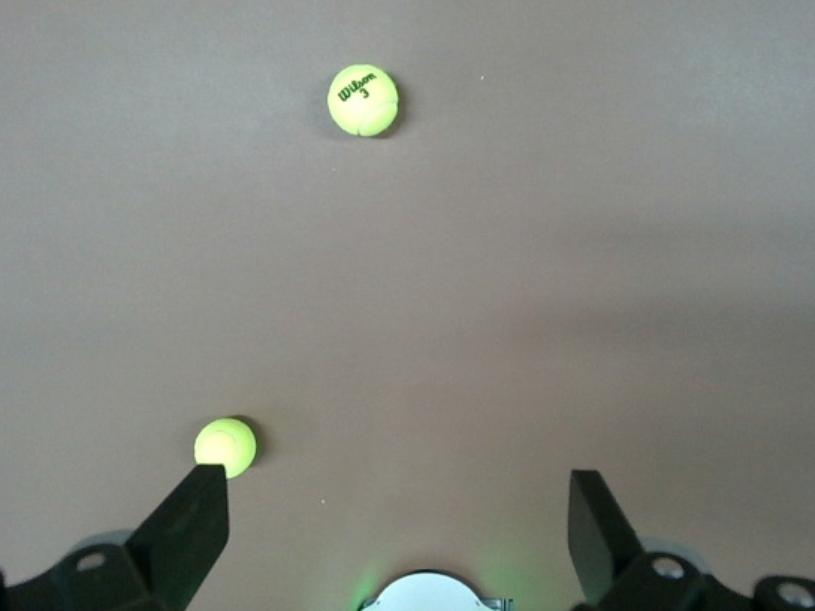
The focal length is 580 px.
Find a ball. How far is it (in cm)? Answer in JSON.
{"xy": [362, 96], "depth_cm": 55.0}
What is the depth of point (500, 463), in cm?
69.7
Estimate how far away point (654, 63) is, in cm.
59.3
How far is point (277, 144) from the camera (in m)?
0.623
